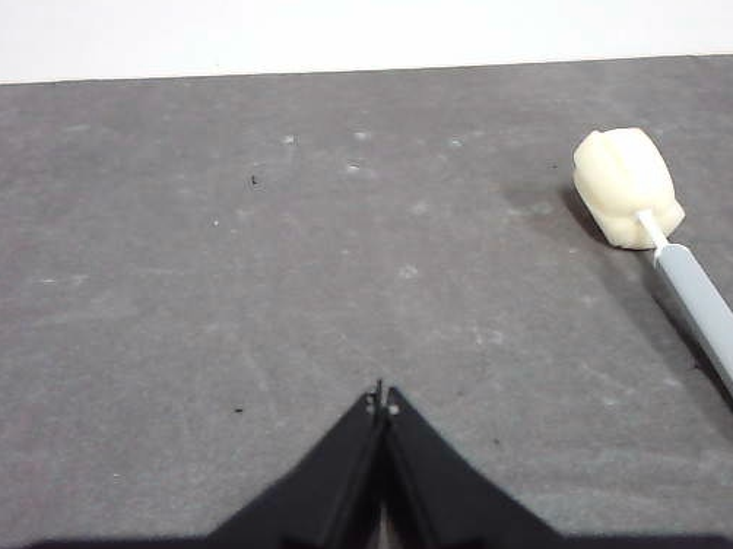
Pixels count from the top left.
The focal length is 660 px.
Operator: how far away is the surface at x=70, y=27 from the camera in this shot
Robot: ~27.5 in.
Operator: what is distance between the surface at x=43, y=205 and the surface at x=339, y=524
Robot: ~18.2 in.
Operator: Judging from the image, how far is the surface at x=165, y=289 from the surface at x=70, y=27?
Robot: ~17.9 in.
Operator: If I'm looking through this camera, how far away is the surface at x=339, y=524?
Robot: ~3.3 in.
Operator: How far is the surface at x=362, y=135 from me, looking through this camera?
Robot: ~23.4 in.
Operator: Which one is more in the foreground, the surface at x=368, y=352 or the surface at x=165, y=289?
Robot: The surface at x=368, y=352.
